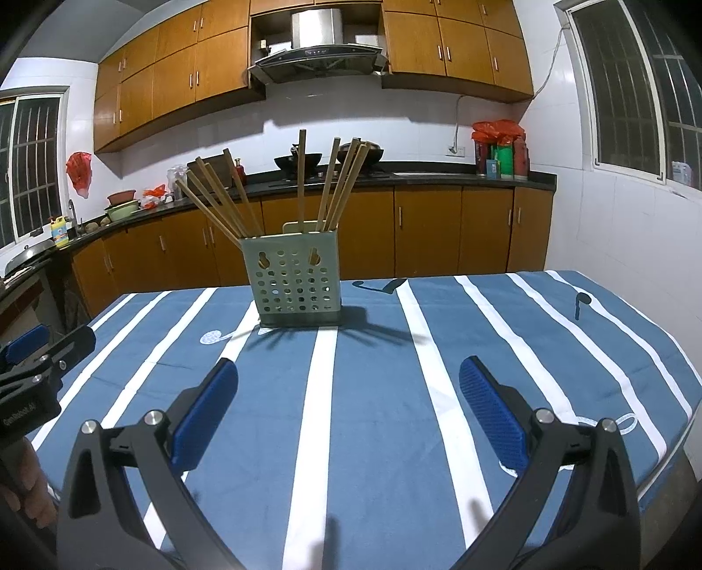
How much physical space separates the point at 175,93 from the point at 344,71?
4.182 ft

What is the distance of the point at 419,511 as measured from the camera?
0.149m

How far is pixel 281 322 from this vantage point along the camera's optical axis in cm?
40.5

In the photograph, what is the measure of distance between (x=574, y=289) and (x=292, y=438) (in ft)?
2.035

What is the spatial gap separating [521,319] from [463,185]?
4.296 ft

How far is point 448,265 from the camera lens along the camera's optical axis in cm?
165.4

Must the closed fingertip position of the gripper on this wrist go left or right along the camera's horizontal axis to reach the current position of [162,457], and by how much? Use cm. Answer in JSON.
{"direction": "left", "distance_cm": 5.1}

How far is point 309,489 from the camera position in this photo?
0.175 m

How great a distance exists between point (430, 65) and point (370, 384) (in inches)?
75.74

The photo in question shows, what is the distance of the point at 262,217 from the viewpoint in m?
1.507

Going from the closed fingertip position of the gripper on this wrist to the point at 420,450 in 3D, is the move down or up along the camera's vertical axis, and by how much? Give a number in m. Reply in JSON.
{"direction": "down", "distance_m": 0.112}

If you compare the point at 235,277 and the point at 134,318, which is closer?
the point at 134,318

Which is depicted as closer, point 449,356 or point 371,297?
point 449,356

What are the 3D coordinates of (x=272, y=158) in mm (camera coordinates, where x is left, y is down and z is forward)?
(600, -994, 1876)

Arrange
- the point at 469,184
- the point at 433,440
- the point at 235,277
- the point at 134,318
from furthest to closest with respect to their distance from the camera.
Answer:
the point at 235,277 > the point at 469,184 > the point at 134,318 > the point at 433,440

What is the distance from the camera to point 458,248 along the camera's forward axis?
5.269ft

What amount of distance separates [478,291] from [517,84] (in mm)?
1961

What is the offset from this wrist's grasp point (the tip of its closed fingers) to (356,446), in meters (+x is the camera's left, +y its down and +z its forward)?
(-0.005, 0.110, 0.087)

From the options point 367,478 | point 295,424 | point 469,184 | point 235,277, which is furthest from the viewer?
point 235,277

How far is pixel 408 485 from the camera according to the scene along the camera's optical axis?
17.4cm

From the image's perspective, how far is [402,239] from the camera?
1.582 m

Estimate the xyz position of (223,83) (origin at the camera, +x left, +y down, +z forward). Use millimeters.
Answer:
(852, -1366, 1289)

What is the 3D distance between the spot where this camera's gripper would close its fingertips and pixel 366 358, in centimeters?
21.0

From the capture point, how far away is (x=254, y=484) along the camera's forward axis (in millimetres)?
175

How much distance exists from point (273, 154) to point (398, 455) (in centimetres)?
213.4

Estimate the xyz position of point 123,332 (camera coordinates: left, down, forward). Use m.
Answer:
(0.440, 0.091, 0.381)

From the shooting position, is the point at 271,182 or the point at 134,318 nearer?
the point at 134,318
